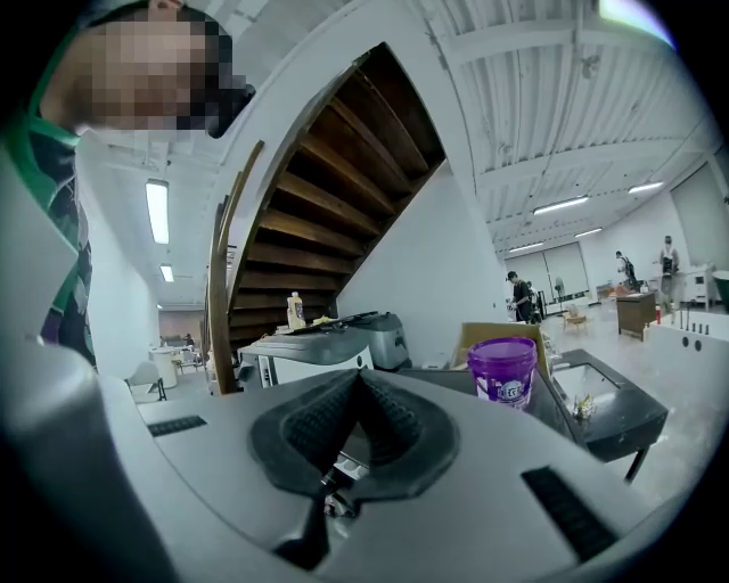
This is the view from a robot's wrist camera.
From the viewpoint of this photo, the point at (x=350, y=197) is 137 cm away.
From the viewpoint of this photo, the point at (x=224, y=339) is 127 cm away.
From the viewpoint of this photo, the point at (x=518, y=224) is 322 cm away.
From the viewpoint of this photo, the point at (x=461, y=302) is 146 cm away.
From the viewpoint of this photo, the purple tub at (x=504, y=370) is 30 cm away.
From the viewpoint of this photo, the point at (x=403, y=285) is 176 cm away.
